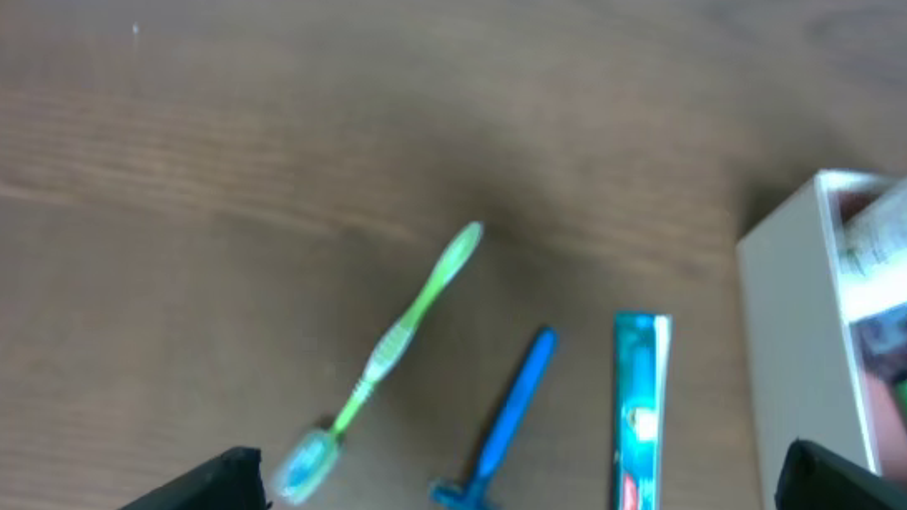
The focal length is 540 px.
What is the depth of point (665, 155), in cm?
39.1
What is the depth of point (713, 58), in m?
0.431
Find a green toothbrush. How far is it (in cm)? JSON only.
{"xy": [304, 469], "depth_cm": 27.5}
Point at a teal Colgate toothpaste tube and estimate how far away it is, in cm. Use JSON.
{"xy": [642, 329], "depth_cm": 33.3}
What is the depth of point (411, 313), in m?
0.320
